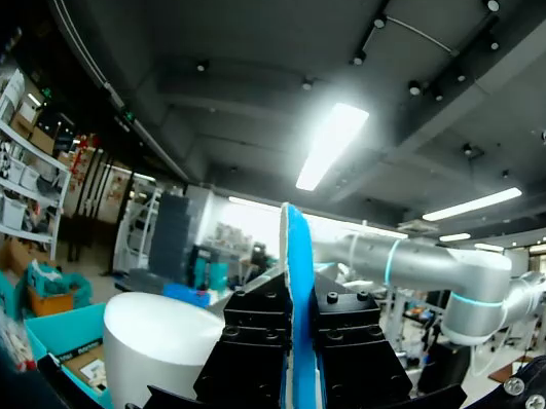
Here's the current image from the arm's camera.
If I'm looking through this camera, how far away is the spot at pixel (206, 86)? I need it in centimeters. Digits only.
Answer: 241.3
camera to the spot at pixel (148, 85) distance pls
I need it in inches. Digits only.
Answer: 88.5
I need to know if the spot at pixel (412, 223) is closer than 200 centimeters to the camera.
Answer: No
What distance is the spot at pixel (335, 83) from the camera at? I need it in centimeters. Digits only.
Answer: 196.7
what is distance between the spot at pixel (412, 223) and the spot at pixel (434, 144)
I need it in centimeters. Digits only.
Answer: 258.3
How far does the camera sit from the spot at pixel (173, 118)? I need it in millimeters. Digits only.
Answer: 3083
